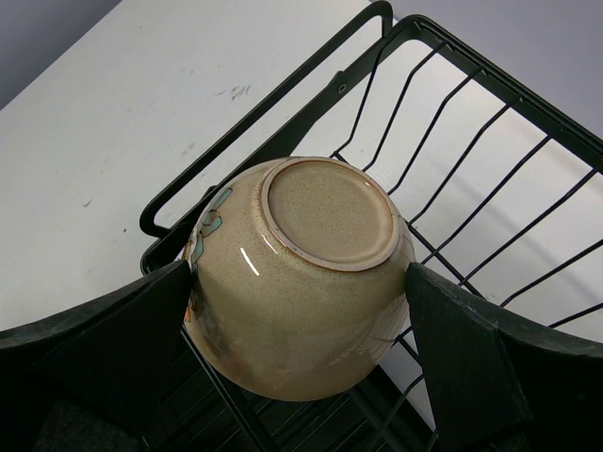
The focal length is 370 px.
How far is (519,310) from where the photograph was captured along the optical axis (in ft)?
0.97

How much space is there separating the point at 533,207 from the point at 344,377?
9.94 inches

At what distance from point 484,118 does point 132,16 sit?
45.7 cm

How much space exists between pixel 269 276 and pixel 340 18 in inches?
14.69

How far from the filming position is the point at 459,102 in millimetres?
351

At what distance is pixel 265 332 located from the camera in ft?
0.43

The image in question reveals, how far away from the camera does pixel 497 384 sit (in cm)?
7.4

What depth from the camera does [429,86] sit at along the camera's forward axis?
363mm

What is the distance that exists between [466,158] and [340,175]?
0.745ft

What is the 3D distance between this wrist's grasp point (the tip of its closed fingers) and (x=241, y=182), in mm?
42

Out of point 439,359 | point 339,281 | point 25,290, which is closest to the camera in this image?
point 439,359

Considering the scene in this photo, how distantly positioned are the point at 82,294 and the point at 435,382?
0.40 metres

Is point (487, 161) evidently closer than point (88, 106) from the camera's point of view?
Yes

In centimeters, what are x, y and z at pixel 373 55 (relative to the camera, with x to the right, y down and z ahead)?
(3.5, -9.3, 20.2)

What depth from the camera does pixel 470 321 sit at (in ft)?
0.28

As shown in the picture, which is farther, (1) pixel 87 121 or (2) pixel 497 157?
(1) pixel 87 121

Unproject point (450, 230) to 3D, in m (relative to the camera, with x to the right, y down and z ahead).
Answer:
(0.124, 0.005, 0.324)

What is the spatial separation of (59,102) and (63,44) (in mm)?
120

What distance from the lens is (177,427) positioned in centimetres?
30.8

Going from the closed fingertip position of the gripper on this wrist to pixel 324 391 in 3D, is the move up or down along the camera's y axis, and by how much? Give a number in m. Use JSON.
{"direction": "down", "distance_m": 0.049}

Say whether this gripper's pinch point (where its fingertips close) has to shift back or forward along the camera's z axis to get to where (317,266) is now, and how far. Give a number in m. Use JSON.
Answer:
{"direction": "back", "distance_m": 0.021}

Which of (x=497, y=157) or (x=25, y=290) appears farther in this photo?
(x=25, y=290)

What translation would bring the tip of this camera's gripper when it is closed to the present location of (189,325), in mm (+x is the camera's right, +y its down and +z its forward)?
(-43, 23, 1)

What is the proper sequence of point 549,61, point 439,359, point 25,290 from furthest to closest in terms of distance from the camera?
point 25,290
point 549,61
point 439,359

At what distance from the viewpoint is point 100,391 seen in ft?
0.28

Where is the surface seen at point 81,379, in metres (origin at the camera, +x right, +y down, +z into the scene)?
(-0.049, 0.034, 0.079)

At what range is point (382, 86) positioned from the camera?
374 millimetres
